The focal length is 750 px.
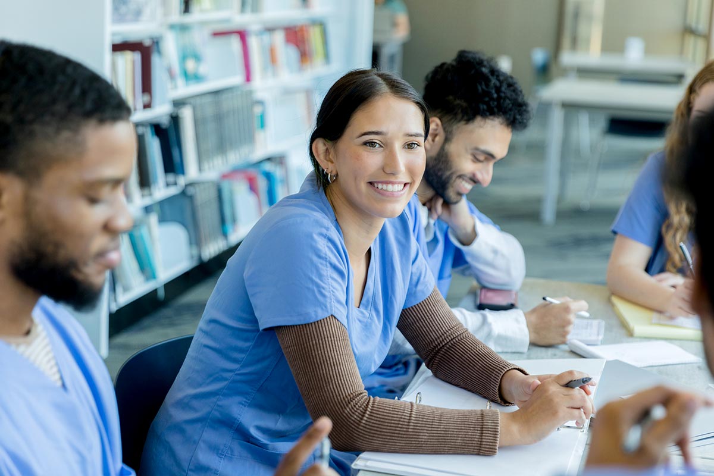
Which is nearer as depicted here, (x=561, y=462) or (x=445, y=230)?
(x=561, y=462)

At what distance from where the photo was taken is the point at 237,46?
4016mm

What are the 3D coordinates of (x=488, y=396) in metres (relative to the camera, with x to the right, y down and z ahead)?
(0.24, 0.29, 1.39)

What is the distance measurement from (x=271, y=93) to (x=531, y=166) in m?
3.23

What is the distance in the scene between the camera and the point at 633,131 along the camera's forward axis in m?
5.64

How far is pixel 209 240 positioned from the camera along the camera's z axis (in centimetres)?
388

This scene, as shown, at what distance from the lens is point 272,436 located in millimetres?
1297

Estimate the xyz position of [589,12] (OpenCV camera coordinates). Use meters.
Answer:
(2.54, -2.47, 8.20)

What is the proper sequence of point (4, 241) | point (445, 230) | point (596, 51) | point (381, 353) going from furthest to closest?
point (596, 51)
point (445, 230)
point (381, 353)
point (4, 241)

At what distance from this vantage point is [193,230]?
3.76m

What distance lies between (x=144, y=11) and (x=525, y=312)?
7.36ft

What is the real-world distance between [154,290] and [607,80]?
639 centimetres

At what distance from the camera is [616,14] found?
8211 millimetres

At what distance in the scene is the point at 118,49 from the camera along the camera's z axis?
313cm

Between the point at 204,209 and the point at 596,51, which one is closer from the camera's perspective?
the point at 204,209

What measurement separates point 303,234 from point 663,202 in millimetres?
1130

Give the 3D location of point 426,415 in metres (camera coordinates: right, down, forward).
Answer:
(0.11, 0.28, 1.18)

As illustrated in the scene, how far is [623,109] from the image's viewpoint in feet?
16.1

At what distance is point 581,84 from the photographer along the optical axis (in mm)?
5570

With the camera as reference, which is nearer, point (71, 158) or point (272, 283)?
point (71, 158)

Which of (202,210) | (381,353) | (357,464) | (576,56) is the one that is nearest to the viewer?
(357,464)

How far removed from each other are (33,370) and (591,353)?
111cm

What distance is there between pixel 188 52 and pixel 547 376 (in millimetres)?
2776
